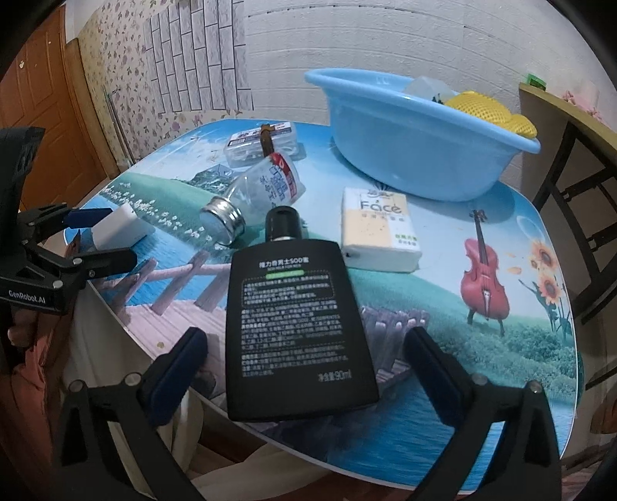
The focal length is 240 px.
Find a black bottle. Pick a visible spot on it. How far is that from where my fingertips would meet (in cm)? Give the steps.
Where the fingertips would meet: at (307, 325), depth ~ 12.9 cm
Black bottle: at (296, 348), depth ~ 8.9 cm
Ahead = object depth - fingertip depth = 8.9 - 12.9 = -4.0 cm
Right of the fingertips ~ -0.5 cm
Down from the fingertips ~ -0.1 cm
Distance = sqrt(ahead**2 + right**2 + down**2) = sqrt((-4.0)**2 + (-0.5)**2 + (-0.1)**2) = 4.0 cm
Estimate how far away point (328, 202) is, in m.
0.190
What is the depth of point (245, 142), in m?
0.219
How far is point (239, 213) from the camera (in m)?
0.145
